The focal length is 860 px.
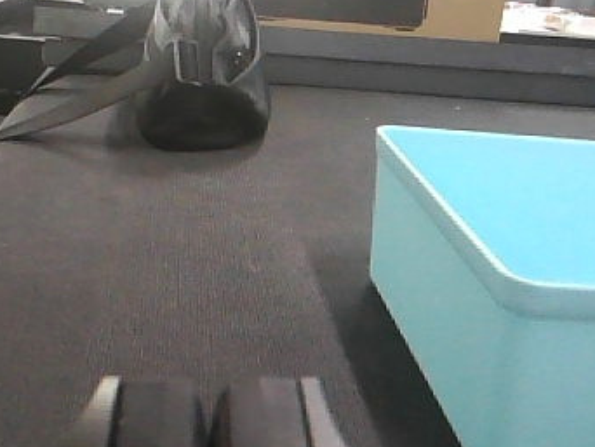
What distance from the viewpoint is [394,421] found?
41.4cm

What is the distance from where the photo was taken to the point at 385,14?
1.207 m

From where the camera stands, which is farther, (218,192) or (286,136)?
(286,136)

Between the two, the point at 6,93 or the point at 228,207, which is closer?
the point at 228,207

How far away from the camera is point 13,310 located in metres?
0.466

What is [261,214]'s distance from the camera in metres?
0.662

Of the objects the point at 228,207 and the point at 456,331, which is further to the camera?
the point at 228,207

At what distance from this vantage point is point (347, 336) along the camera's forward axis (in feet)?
1.596

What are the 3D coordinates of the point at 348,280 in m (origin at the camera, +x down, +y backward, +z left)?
(0.037, -0.559, -0.032)

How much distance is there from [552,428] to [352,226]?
11.53 inches

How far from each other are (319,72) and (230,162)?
436 millimetres

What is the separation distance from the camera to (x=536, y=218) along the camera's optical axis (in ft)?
1.946

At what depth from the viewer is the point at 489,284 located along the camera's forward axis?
0.369 metres

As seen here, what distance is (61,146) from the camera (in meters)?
0.793

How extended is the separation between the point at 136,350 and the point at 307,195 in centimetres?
30.7

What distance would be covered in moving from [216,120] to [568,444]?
544 millimetres

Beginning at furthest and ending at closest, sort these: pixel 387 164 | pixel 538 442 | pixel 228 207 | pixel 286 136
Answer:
1. pixel 286 136
2. pixel 228 207
3. pixel 387 164
4. pixel 538 442

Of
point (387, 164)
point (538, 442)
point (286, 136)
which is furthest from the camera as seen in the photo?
point (286, 136)

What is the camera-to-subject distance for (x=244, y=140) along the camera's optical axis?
2.853ft

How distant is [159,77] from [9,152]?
0.563ft

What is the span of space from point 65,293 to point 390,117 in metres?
0.611

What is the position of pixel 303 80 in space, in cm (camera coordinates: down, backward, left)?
(-19.8, -118.9, -0.8)

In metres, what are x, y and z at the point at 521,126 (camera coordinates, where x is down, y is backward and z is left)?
(-0.119, -1.084, -0.268)
